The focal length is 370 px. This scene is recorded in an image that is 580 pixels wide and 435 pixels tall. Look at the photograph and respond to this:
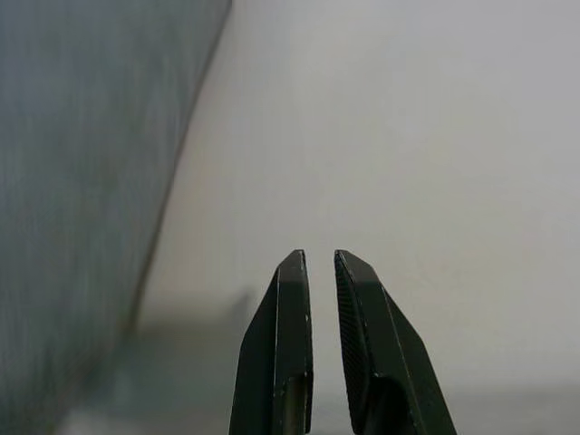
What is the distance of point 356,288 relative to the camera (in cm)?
8.3

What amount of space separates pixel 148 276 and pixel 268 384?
0.13 m

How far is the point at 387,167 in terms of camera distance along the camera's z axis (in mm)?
194

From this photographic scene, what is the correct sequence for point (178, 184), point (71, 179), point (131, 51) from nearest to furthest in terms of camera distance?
1. point (71, 179)
2. point (131, 51)
3. point (178, 184)

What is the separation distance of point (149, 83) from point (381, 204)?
4.89 inches

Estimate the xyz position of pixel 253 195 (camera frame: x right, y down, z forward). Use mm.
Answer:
(-19, -8, 194)

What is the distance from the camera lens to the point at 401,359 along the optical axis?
68 mm

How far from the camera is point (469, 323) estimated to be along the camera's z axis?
0.15 metres

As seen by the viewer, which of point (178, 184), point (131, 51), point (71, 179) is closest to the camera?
point (71, 179)

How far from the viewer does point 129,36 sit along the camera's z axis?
0.515 ft

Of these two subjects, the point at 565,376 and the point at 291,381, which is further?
the point at 565,376

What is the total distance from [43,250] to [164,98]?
0.328 ft

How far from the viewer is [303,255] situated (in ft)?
0.33

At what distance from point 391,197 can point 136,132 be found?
123 millimetres

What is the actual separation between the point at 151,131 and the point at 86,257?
0.07 metres

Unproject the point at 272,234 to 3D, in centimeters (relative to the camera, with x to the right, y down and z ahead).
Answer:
(-0.9, 1.1, 17.9)

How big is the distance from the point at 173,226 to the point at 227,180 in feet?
0.12

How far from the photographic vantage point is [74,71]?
12.6 cm

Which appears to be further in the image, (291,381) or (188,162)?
(188,162)

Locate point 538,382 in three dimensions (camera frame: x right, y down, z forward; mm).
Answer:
(94, 65, 136)

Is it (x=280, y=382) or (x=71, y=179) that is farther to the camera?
(x=71, y=179)

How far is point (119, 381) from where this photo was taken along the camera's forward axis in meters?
0.16

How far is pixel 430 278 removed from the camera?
0.16m
